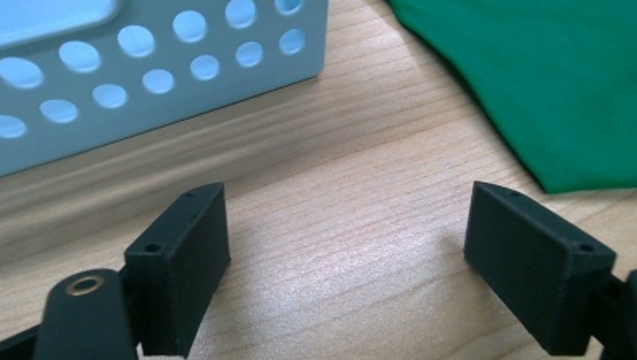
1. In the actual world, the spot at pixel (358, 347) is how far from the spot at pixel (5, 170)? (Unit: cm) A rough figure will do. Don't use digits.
Thirteen centimetres.
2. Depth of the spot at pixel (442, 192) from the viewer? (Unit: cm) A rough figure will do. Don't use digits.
Twelve centimetres.
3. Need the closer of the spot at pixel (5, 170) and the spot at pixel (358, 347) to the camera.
The spot at pixel (358, 347).
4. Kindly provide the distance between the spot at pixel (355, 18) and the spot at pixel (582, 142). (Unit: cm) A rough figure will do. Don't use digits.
Ten centimetres.
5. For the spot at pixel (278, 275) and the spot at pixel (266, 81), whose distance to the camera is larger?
The spot at pixel (266, 81).
